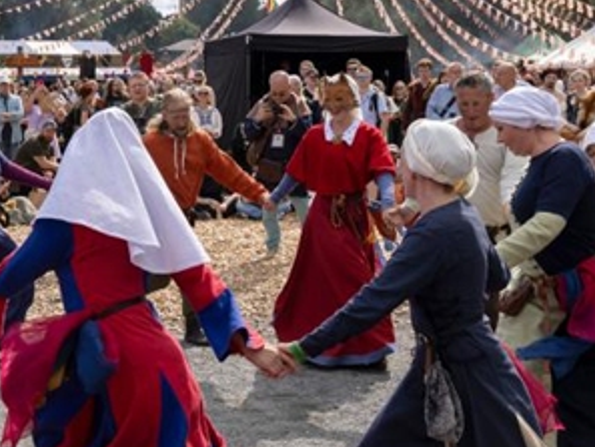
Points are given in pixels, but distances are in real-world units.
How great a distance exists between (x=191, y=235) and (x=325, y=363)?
12.4 feet

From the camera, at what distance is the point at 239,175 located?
24.6 feet

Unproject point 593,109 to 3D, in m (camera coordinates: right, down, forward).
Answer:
(1.45, -0.56, 5.78)

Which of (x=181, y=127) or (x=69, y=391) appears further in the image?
(x=181, y=127)

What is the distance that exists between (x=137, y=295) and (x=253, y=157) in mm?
6741

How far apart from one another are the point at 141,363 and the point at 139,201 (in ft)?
1.60

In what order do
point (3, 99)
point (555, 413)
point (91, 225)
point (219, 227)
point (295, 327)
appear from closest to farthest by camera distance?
point (91, 225) < point (555, 413) < point (295, 327) < point (219, 227) < point (3, 99)

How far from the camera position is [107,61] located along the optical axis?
5750 centimetres

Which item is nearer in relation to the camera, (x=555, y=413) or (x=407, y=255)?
(x=407, y=255)

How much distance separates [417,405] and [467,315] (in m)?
0.34

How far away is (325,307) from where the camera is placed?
7.13m

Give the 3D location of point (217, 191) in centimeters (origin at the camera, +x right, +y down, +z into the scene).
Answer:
(-112, -44, 1536)

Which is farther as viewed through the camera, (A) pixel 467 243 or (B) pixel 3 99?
(B) pixel 3 99

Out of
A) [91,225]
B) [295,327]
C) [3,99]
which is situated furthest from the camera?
[3,99]

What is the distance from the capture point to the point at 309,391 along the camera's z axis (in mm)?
6524

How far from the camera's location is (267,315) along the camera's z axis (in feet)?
28.5

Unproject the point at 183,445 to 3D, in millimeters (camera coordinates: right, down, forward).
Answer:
(-341, 665, 3267)

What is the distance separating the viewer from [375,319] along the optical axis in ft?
11.3

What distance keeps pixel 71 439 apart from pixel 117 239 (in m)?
0.63

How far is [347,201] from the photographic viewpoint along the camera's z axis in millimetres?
7269

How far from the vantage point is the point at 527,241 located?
4353 millimetres

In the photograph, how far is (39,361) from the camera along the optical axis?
10.5 feet

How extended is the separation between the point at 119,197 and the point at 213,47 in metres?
15.8
